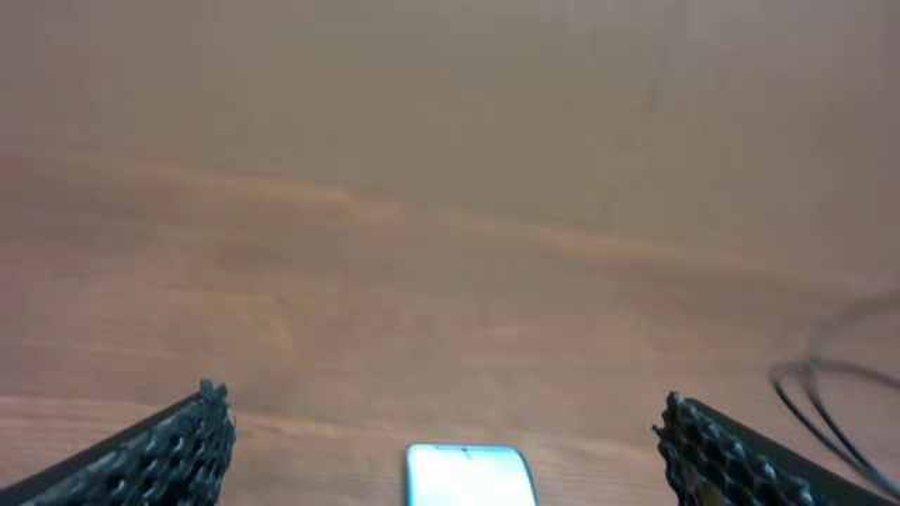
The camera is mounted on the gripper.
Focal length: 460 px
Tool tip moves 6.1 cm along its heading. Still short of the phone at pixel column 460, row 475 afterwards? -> Yes.
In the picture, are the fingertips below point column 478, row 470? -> No.
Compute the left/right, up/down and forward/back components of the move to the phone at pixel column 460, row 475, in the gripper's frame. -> Right: 0.6 cm, down: 16.7 cm, forward: 11.5 cm.
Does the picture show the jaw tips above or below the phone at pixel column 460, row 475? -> Above.
